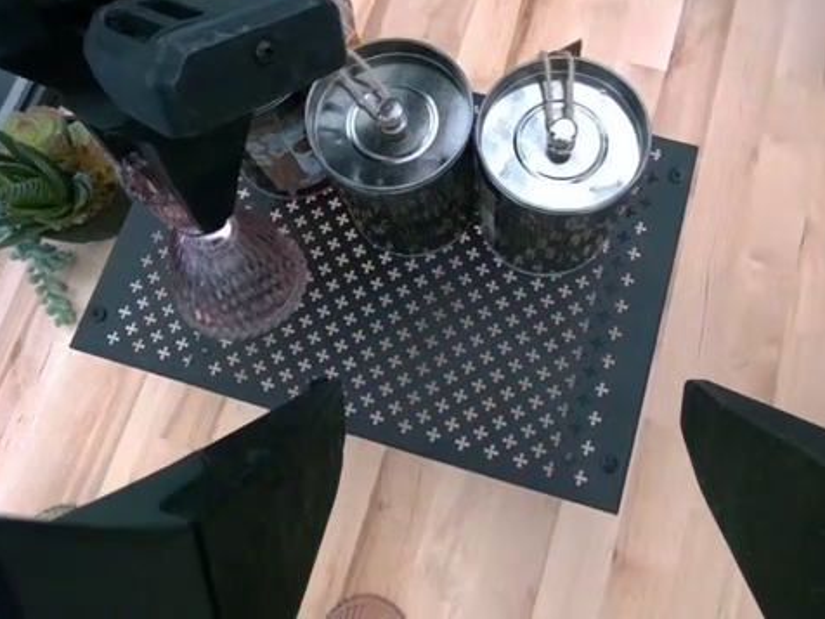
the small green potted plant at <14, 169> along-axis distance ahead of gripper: 0.295m
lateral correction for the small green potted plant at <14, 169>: Left
